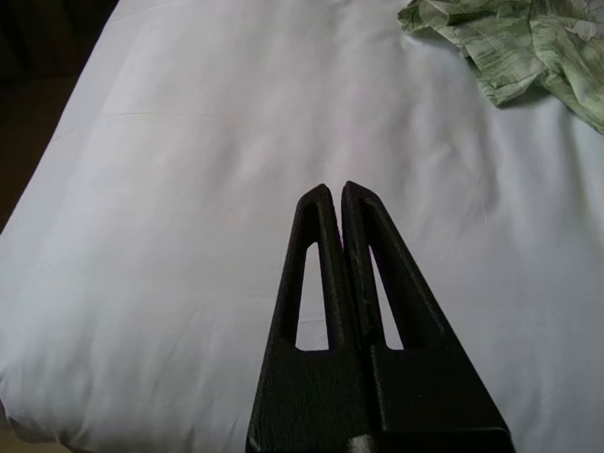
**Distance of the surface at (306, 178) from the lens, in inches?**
13.3in.

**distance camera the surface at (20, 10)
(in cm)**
119.7cm.

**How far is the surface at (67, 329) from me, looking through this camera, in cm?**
26.1cm.

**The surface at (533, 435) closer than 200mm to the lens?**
No.

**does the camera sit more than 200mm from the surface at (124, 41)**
Yes.

